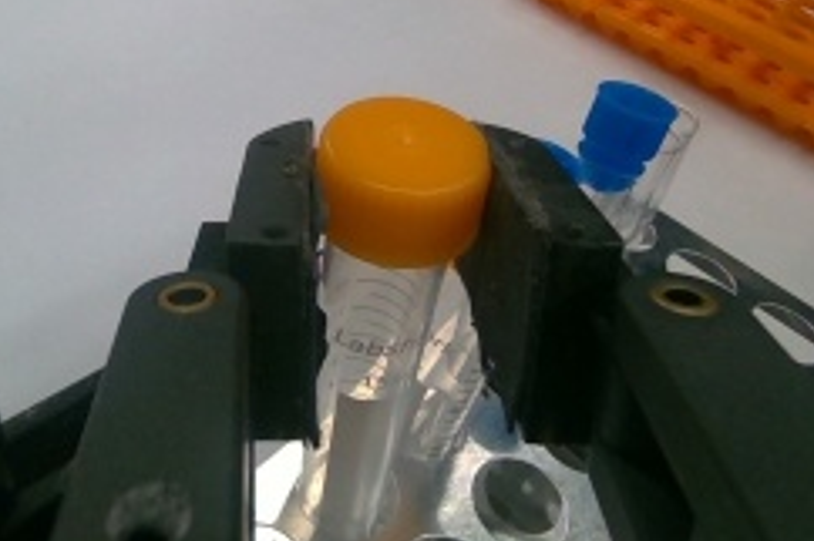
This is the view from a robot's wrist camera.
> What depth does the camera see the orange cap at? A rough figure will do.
0.10 meters
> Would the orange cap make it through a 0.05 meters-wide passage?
Yes
